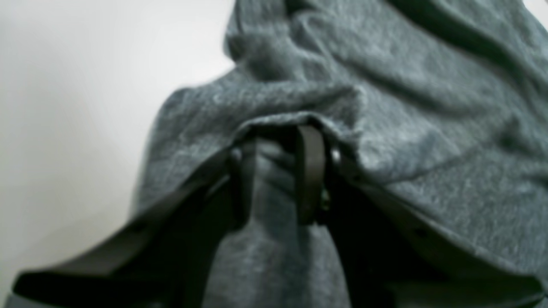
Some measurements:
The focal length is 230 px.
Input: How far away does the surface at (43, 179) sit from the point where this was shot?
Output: 102 millimetres.
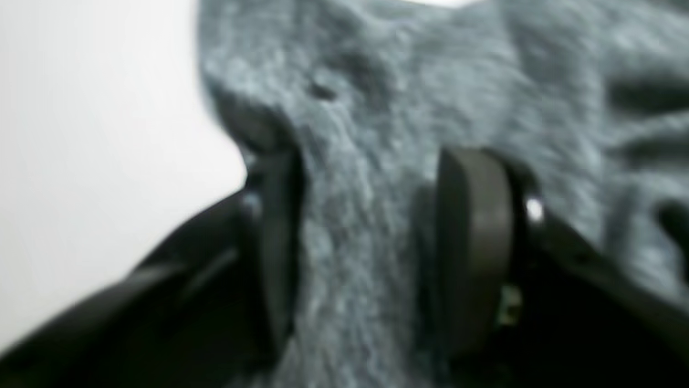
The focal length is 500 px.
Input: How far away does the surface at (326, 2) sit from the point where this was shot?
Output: 128 millimetres.
